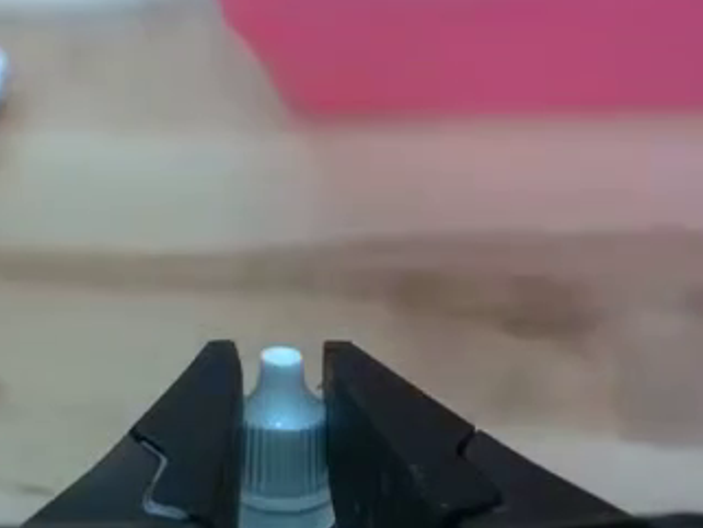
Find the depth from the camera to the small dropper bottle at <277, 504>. Around 9.9 cm.
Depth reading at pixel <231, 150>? Around 23.3 cm.
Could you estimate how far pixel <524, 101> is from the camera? Around 23.2 cm.
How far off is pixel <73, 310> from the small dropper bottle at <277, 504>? Around 14.6 cm.
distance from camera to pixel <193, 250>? Around 22.3 cm.
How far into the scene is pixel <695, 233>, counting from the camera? Around 21.6 cm.
